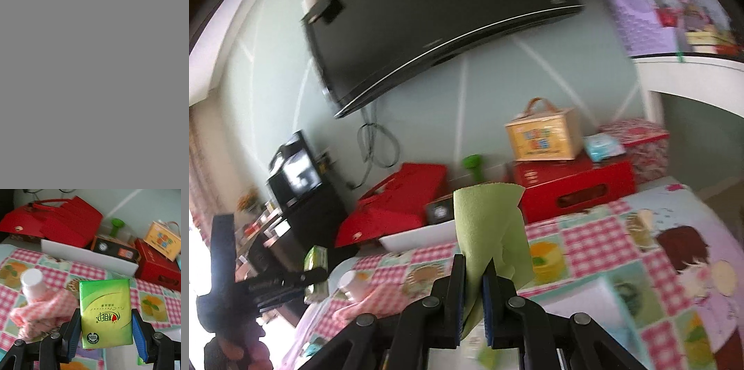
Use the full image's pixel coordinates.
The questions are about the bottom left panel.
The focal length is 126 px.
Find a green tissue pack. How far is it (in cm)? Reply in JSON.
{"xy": [105, 313], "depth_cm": 10.0}
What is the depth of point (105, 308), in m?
0.101
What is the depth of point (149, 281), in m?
0.555
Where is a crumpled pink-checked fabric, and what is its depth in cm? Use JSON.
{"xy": [44, 313], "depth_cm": 21.6}
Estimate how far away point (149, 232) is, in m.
0.599
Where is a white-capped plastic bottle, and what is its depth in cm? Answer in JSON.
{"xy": [33, 285], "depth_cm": 21.8}
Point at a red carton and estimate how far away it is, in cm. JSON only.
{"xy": [163, 268], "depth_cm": 53.5}
